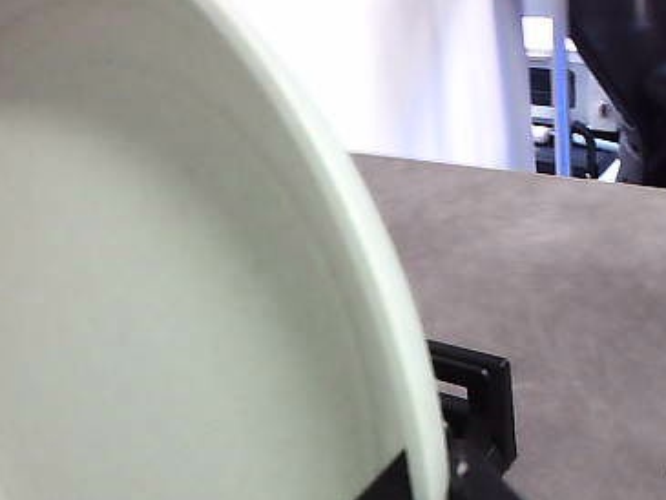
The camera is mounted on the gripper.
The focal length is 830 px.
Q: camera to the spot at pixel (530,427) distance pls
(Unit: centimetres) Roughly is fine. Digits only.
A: 54
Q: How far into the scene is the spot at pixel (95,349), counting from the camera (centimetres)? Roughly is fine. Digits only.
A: 19
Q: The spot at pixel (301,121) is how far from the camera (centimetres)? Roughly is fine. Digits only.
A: 11
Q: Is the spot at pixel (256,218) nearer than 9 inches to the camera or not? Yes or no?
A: Yes.
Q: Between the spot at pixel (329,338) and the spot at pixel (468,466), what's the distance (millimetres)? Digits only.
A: 43
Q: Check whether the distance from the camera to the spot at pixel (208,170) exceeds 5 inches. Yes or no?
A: Yes.
